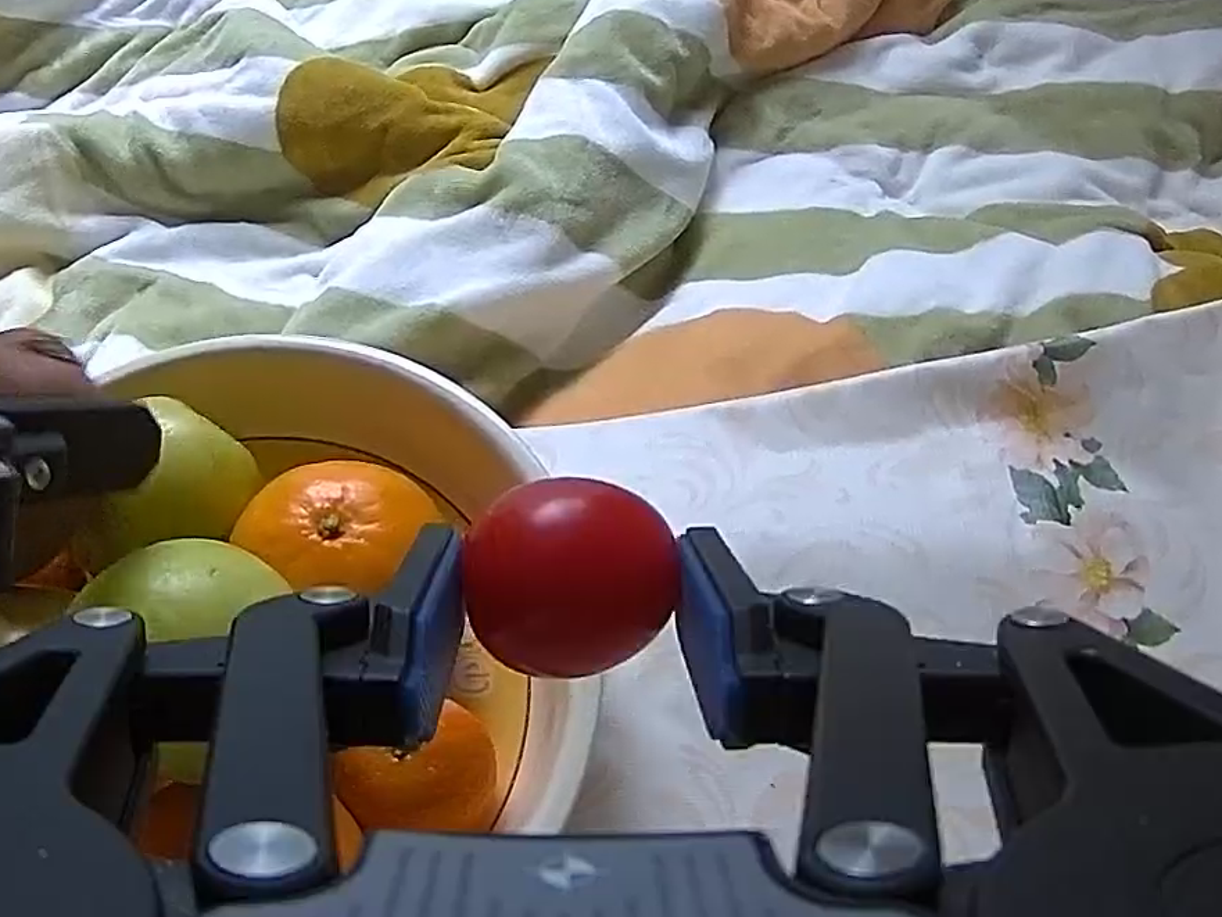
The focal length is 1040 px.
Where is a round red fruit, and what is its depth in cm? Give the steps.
Position in the image: (569, 576)
Opposite edges: (570, 479), (570, 677)
Size in the image = 677 − 479 = 198 px
Real size ≈ 2.6 cm
Distance = focal length × real size ÷ size in the image = 1040 × 2.6 ÷ 198 = 13.7 cm
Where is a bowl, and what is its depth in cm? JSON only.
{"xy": [326, 357], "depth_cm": 28.1}
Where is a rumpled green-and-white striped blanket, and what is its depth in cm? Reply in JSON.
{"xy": [548, 118], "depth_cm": 58.6}
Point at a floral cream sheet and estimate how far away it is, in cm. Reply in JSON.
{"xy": [1034, 507], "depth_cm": 26.5}
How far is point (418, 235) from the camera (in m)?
0.533
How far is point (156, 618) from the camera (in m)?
0.175
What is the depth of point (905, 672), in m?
0.082
